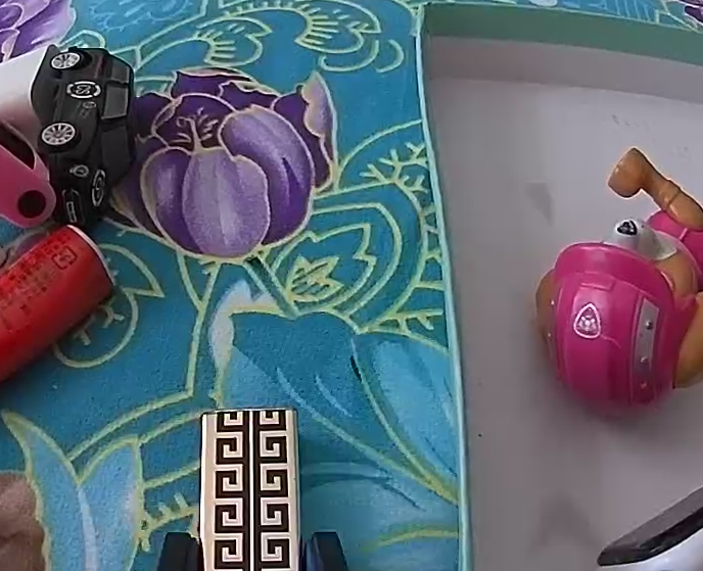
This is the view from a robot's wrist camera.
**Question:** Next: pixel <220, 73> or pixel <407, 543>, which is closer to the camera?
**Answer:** pixel <407, 543>

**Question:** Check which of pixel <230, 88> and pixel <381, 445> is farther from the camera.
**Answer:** pixel <230, 88>

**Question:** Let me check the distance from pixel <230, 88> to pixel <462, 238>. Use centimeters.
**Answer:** 10.7

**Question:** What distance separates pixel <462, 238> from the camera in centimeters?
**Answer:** 17.1

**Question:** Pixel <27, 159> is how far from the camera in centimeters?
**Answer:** 15.8

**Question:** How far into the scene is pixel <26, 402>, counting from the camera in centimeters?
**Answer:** 14.3

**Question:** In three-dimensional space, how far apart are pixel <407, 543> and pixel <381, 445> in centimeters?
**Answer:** 2.3

